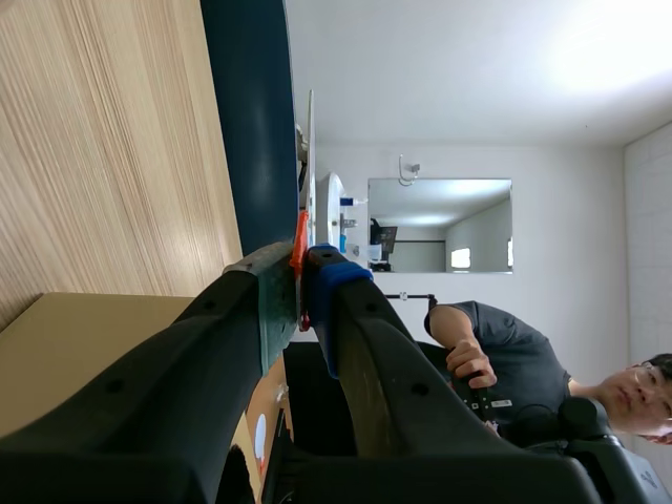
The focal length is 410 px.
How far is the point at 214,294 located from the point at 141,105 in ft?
0.98

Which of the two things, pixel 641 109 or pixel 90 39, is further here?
pixel 641 109

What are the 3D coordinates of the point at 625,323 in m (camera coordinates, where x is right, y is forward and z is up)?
(1.757, 2.519, -0.461)

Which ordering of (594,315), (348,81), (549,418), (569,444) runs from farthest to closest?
(594,315)
(348,81)
(549,418)
(569,444)

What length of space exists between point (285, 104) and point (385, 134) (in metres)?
2.12

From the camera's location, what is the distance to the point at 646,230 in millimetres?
2361

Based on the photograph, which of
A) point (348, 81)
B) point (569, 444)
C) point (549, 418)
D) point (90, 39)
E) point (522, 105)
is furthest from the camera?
point (522, 105)

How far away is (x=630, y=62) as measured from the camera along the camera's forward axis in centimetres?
167.4

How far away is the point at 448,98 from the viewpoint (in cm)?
208.6

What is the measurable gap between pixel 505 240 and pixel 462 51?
140.9cm

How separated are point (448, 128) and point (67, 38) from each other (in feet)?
8.02

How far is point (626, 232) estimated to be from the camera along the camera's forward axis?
254.5 cm

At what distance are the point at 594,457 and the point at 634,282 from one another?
2075mm

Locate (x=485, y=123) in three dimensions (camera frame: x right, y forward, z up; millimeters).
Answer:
(829, 2366, 731)

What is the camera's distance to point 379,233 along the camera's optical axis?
2.88 metres

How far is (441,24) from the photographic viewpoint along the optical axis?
1491 mm

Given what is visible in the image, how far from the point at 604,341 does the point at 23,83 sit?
3.00 m

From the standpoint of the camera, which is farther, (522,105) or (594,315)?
(594,315)

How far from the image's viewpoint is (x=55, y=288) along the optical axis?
240 millimetres

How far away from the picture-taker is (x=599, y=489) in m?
0.78

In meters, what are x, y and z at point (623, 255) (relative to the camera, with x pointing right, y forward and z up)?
(1.760, 2.544, -0.038)

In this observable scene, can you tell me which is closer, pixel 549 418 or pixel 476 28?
pixel 549 418

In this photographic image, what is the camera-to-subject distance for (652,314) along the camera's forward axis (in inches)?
90.50
